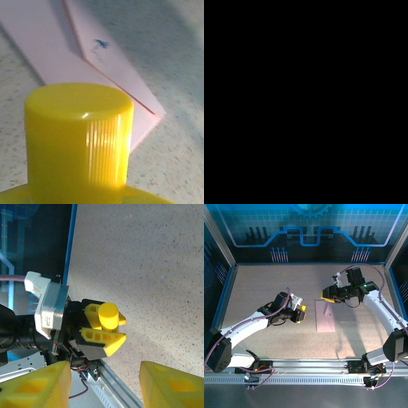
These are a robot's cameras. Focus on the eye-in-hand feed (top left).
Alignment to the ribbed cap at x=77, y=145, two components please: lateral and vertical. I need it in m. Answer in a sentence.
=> In the plane at right angles to the fingers, the tool must move to align with the ribbed cap at x=77, y=145 by 0.001 m to the right and 0.046 m up.
